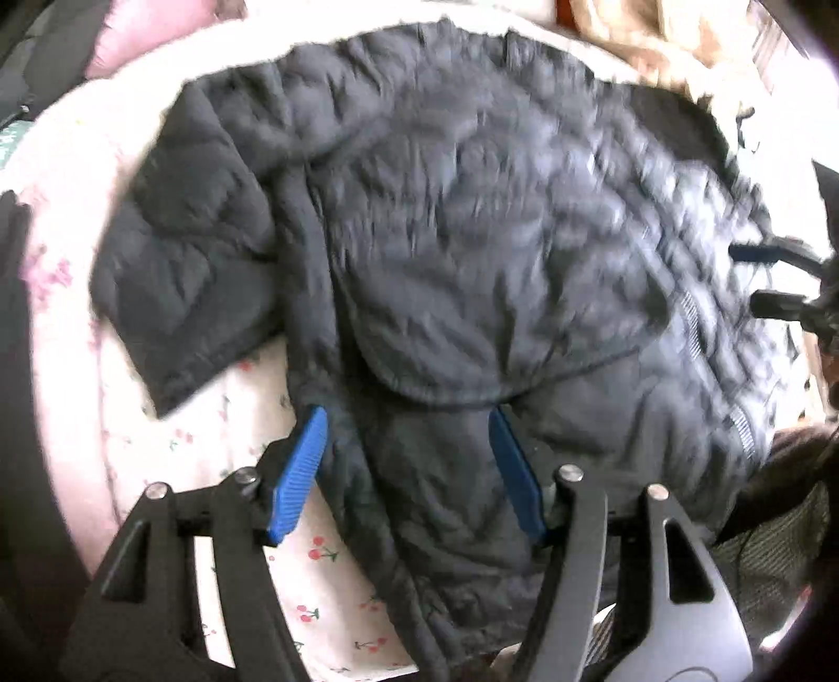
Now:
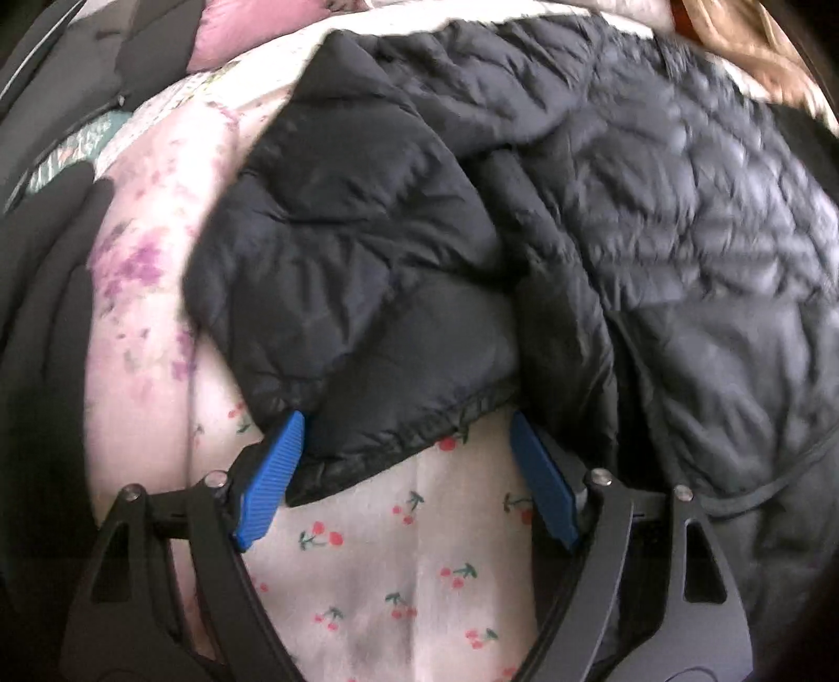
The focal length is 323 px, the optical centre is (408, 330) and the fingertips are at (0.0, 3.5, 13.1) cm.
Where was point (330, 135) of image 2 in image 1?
[178, 169]
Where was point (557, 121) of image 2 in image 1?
[350, 131]
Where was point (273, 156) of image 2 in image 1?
[143, 187]
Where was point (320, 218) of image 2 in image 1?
[170, 230]
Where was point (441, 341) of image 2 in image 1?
[231, 300]
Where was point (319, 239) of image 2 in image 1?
[169, 245]
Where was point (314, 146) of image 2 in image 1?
[168, 178]
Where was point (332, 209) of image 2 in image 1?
[177, 223]
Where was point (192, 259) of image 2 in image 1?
[95, 268]
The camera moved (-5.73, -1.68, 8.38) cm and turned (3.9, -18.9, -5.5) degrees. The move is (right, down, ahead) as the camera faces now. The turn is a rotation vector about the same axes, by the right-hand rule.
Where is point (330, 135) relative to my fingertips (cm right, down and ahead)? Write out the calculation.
Same point in image 1: (178, 169)
Lens distortion: too large to triangulate
Estimated depth ~ 13.7 cm
Right of the camera ~ -3.9 cm
Down from the camera ~ -9.7 cm
Offset = (right, down, depth) - fingertips = (-3.9, -9.7, 13.7) - (0.0, 3.5, 13.1) = (-3.9, -13.2, 0.6) cm
Would the fingertips close on that exact spot? no
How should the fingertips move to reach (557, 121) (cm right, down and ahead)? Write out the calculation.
Same point in image 1: (350, 131)
Lens distortion: too large to triangulate
Estimated depth ~ 15.9 cm
Right of the camera ~ 9.6 cm
Down from the camera ~ -13.4 cm
Offset = (right, down, depth) - fingertips = (9.6, -13.4, 15.9) - (0.0, 3.5, 13.1) = (9.6, -16.9, 2.8) cm
Would the fingertips close on that exact spot? no
